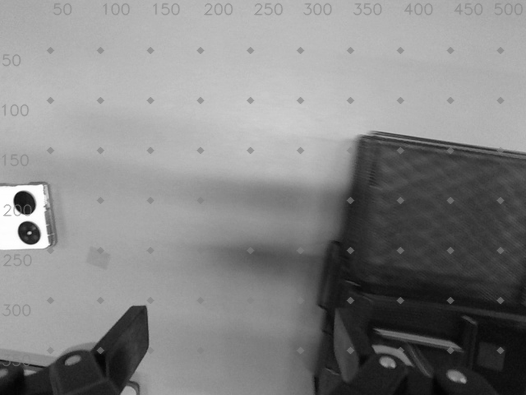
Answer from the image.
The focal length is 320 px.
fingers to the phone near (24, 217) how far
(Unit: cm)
40

